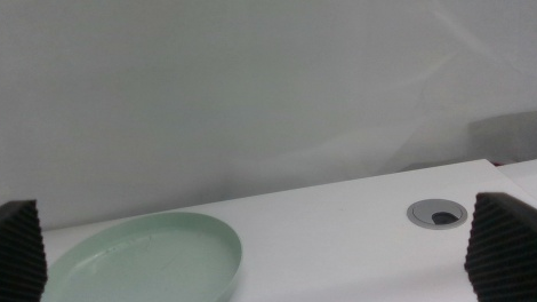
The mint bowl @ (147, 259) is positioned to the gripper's left.
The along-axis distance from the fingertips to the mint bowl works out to 32.1 cm.
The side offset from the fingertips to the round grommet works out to 19.2 cm to the right.
